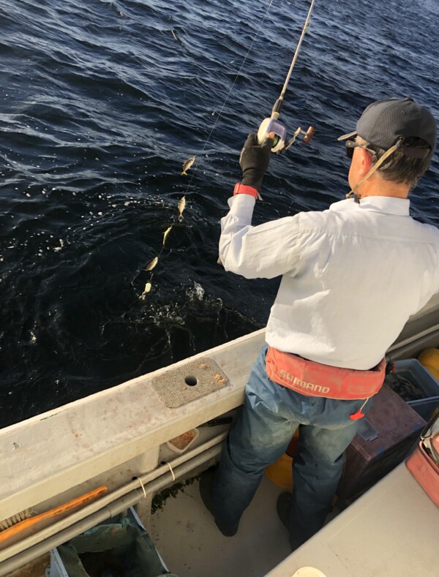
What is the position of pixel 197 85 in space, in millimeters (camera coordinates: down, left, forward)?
(-4770, 508, 11141)

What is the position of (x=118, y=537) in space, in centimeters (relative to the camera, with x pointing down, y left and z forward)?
(143, 58, 272)

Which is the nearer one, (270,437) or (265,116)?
(270,437)

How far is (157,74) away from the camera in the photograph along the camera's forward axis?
10.9m

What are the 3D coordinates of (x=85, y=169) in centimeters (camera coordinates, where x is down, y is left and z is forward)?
(-184, 206, 729)

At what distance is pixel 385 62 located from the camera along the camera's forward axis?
17438 mm

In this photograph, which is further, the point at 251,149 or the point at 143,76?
the point at 143,76

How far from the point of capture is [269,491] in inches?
142

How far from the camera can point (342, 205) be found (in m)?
2.31

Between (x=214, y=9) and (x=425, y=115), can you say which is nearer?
(x=425, y=115)

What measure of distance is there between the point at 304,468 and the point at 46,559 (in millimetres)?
1592

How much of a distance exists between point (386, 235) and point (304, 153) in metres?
8.81

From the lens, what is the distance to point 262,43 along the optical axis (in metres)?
14.8

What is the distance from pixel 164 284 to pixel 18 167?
2.93 meters

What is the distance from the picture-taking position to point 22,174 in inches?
266

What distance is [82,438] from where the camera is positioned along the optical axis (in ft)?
7.80

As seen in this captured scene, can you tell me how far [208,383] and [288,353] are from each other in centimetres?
63

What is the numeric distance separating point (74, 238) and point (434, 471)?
190 inches

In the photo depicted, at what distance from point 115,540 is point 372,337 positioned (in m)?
1.86

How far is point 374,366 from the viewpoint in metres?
2.61

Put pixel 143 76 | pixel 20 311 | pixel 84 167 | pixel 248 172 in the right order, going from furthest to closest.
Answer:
pixel 143 76
pixel 84 167
pixel 20 311
pixel 248 172

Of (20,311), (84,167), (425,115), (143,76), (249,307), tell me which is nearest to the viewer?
(425,115)

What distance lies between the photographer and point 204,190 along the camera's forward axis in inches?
310
